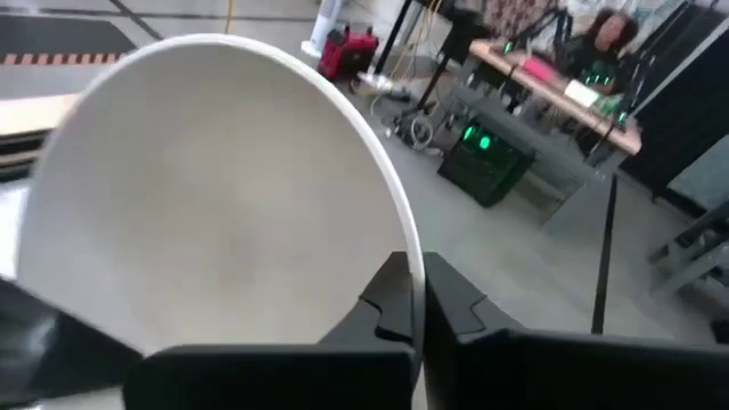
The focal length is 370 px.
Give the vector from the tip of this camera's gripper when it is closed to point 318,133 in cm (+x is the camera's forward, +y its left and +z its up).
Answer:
(0.8, 2.6, 4.2)

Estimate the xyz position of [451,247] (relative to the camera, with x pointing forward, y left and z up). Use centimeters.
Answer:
(172.2, -40.0, -19.1)

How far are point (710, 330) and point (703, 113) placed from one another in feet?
5.064

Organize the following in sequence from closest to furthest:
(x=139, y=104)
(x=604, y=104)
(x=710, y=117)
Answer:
(x=139, y=104)
(x=604, y=104)
(x=710, y=117)

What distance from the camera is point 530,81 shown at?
1.800 m

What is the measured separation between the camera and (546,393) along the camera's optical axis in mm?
36

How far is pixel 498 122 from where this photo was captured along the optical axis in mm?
2098

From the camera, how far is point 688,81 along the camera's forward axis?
2.638 meters

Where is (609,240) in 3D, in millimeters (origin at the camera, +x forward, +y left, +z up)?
(2413, -1612, -225)

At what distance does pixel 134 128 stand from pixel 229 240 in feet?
0.174

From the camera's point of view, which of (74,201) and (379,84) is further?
(379,84)

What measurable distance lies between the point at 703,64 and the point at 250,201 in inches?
140.69

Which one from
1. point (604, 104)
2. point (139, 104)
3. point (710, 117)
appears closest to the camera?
point (139, 104)

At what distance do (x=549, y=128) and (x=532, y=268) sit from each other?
2.635 feet

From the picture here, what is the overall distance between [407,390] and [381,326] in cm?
2.9

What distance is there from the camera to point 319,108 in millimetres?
111

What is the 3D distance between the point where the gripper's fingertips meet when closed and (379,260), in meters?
0.011

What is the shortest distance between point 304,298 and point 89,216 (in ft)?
0.281

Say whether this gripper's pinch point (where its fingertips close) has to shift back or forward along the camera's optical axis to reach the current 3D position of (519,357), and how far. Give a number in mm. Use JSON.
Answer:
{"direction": "back", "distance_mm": 68}

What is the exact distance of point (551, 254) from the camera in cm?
202.4

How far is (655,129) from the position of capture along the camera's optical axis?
9.249 feet

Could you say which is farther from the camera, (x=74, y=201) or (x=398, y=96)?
(x=398, y=96)

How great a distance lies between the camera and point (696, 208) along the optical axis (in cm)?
281.6

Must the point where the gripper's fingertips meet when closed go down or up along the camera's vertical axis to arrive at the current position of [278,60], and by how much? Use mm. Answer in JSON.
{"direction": "up", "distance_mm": 59}

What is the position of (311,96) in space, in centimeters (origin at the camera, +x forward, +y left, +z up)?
(11.0, 1.6, 3.3)

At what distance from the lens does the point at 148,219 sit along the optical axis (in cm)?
14.4

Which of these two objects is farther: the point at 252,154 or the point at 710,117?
the point at 710,117
